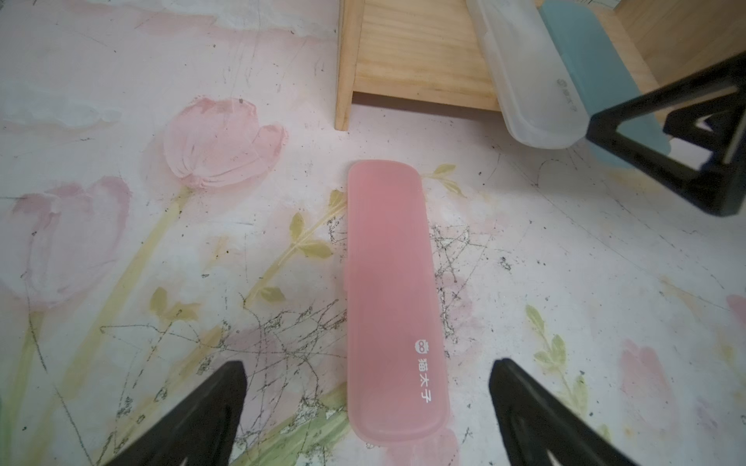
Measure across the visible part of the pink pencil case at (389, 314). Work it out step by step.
Actual span ≈ 7.7 cm
Edge pixels: (347, 320), (440, 308)
Apparent span = √((440 - 347)² + (320 - 308)²) = 94 px
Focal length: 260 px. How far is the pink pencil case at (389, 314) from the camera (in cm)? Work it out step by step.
Depth = focal length × actual span / apparent span = 260 × 7.7 / 94 = 21.3 cm
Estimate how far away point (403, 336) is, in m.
0.201
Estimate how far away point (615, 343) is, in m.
0.247
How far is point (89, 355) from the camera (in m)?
0.177
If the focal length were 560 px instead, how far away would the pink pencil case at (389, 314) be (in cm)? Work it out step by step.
Depth = focal length × actual span / apparent span = 560 × 7.7 / 94 = 45.9 cm
